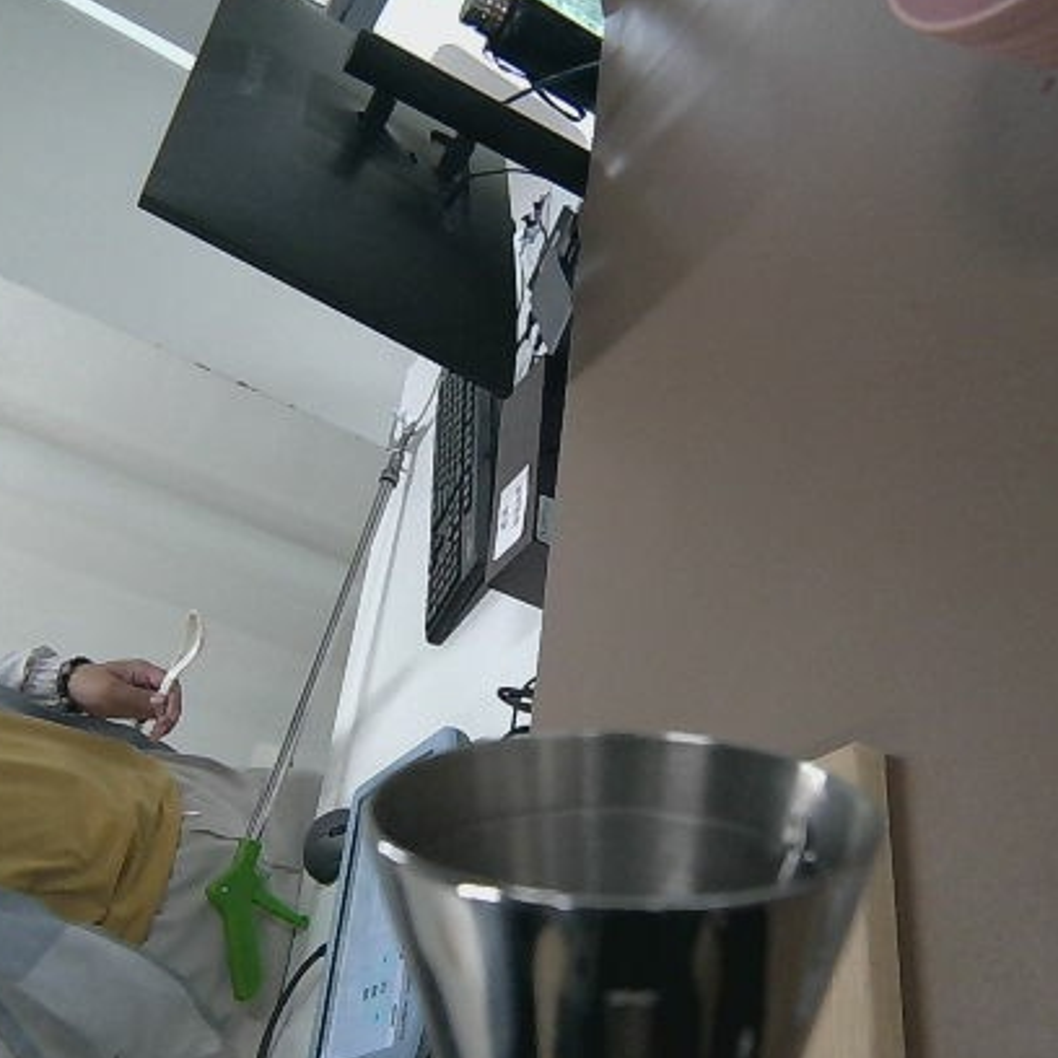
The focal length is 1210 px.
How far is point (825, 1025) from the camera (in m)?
0.451
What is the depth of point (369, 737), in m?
1.374
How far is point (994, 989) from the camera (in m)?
0.412
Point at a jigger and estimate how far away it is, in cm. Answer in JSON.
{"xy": [618, 945], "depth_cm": 16.7}
